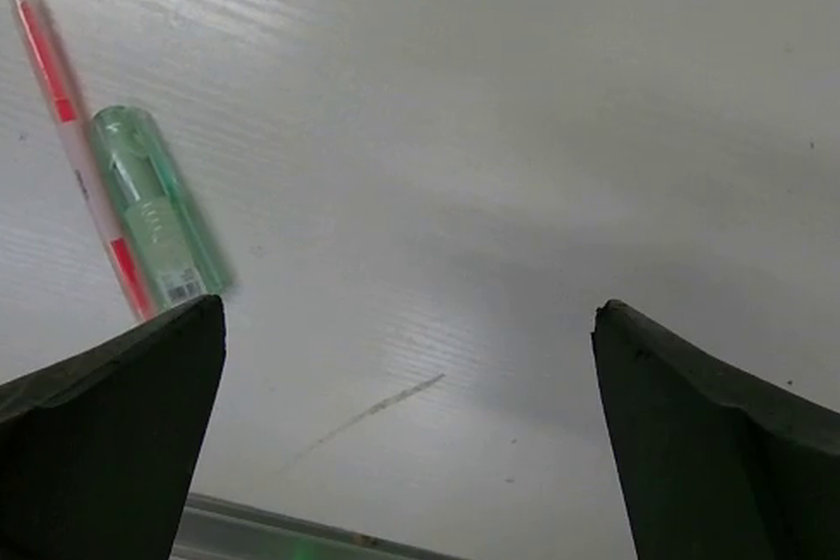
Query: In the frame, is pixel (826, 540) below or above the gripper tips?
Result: below
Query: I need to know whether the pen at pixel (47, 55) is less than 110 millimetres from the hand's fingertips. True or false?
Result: false
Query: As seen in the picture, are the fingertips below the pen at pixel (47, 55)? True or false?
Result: true
